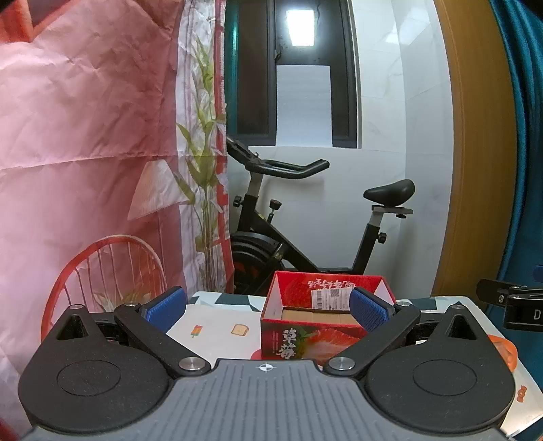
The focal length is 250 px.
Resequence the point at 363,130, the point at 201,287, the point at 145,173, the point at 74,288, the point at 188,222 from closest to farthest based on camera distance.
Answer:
the point at 74,288 < the point at 145,173 < the point at 188,222 < the point at 201,287 < the point at 363,130

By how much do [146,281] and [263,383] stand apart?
559mm

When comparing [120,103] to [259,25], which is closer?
[120,103]

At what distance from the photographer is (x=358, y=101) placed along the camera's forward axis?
1.23 meters

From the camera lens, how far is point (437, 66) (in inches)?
27.65

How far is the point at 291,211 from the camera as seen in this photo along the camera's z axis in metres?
1.42

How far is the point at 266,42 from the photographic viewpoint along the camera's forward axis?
52.20 inches

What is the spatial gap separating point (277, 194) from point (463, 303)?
1078 mm

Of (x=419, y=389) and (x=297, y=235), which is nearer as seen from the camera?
(x=419, y=389)

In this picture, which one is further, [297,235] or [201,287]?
[297,235]

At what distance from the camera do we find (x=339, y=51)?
4.098 ft

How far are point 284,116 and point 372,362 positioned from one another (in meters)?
1.54

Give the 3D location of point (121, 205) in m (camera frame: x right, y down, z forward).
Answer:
(-0.281, -0.045, 0.433)

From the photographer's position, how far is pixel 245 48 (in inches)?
54.37

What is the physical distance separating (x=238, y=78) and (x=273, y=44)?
32.9 centimetres

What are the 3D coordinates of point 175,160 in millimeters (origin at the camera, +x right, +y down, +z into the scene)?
(-241, -180, 627)

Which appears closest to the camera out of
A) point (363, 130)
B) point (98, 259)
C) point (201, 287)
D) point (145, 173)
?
point (98, 259)

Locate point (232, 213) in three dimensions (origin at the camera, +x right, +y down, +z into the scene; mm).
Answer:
(-168, -75, 1259)

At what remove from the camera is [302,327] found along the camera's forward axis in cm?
46.8

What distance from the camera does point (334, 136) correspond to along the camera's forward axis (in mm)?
1404

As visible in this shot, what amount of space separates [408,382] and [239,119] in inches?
65.04

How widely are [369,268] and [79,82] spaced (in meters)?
1.57

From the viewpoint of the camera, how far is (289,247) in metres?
1.19
